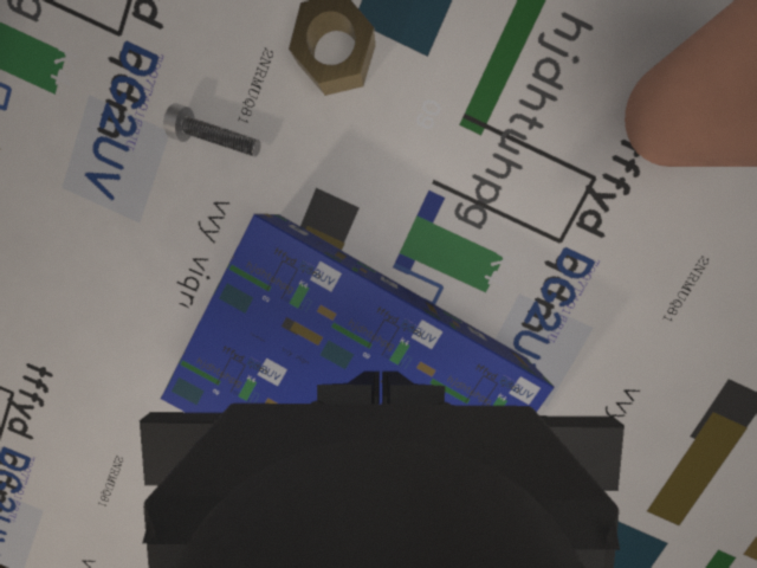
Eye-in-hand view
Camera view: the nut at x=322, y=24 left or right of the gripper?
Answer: left
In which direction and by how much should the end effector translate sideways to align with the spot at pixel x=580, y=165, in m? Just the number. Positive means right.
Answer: +0.113
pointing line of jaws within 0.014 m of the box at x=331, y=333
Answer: no
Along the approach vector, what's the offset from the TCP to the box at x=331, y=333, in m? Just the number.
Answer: 0.038
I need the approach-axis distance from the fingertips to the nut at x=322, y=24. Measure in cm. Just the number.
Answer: 6.5
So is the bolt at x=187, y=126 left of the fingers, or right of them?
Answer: left
